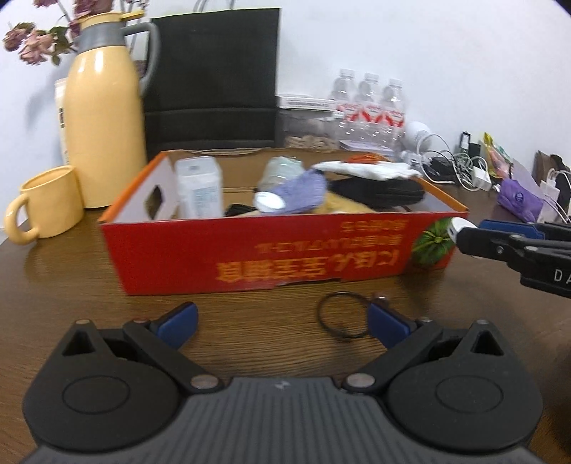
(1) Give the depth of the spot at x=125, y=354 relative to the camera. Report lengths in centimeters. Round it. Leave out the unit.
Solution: 8
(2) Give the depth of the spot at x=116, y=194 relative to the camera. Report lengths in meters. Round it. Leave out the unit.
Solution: 0.35
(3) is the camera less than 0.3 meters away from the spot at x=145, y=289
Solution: Yes.
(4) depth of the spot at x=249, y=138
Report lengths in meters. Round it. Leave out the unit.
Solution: 0.48
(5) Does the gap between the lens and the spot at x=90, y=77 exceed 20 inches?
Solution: No.
